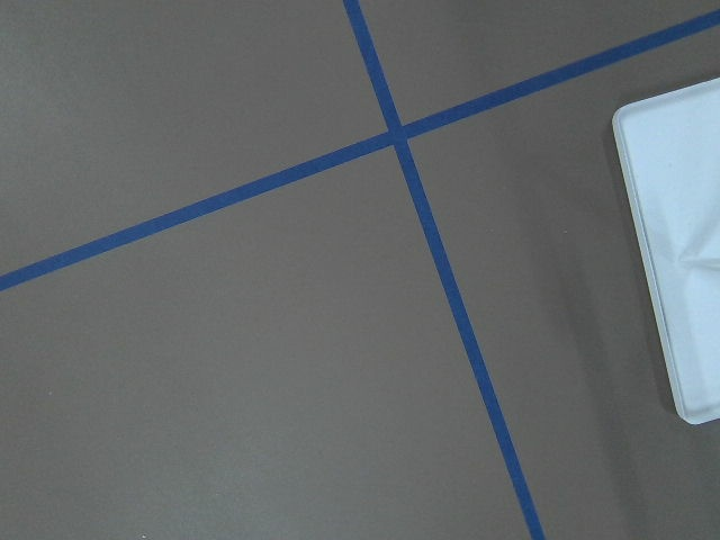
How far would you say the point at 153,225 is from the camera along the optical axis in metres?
0.379

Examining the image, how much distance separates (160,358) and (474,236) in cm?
25.0

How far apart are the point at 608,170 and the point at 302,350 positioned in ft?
0.849

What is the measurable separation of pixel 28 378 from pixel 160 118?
21.9 cm

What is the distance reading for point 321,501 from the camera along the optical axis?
0.407 metres

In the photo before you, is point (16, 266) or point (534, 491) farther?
point (534, 491)

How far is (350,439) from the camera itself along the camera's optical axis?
1.315 feet

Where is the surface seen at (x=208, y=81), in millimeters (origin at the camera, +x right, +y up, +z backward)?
(-106, 134, -367)

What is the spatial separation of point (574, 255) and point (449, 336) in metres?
0.109

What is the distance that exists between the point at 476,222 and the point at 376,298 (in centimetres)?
9.2

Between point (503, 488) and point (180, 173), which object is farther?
point (503, 488)

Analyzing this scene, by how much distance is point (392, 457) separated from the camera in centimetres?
40.3

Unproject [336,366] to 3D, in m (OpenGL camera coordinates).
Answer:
(-0.018, -0.070, -0.394)

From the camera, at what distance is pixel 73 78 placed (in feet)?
1.199

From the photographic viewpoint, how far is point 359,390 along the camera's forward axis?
39.6 cm

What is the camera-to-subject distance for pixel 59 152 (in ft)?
1.220

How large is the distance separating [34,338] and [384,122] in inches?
11.94

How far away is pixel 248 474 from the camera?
0.404 m

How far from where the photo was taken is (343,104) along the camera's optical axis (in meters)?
0.369

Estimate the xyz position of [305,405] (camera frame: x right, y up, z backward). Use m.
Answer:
(-0.042, -0.101, -0.397)

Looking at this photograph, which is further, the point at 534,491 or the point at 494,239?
the point at 534,491
